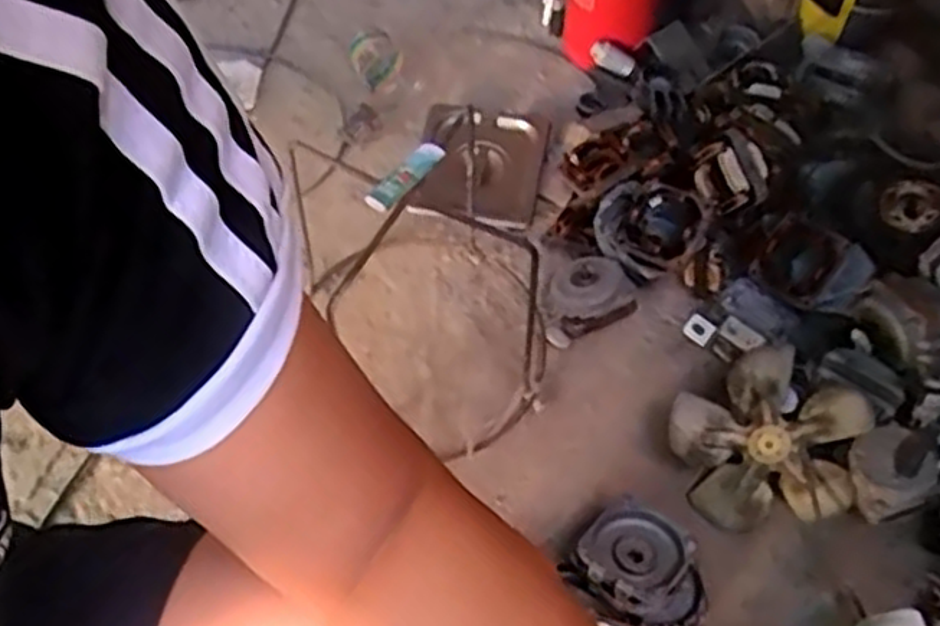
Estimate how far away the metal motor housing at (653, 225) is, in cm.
97.7
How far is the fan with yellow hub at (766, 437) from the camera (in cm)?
85.6
